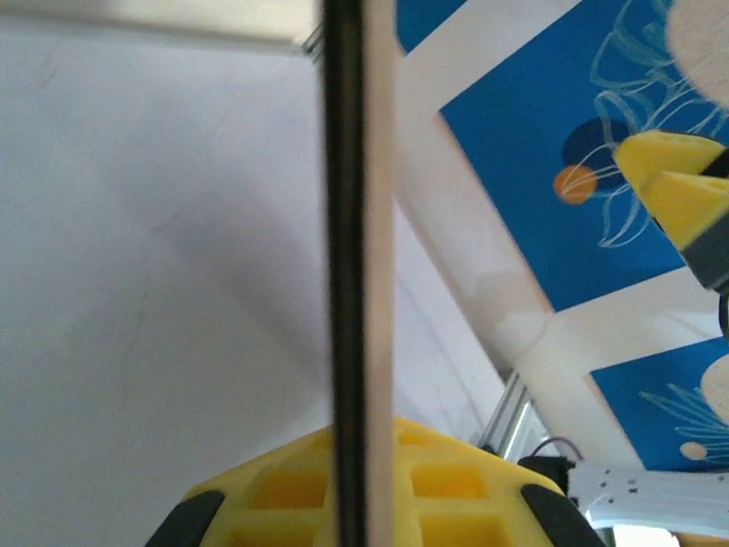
Input: Is the surface at (x=687, y=66) nearer the camera than the surface at (x=609, y=416) is? (yes/no)
Output: yes
Input: Is the surface at (x=33, y=324) nearer the camera than the surface at (x=605, y=299) is? (yes/no)
Output: yes
Input: Is the surface at (x=494, y=116) nearer the camera than the surface at (x=150, y=33) is? (yes/no)
Output: no
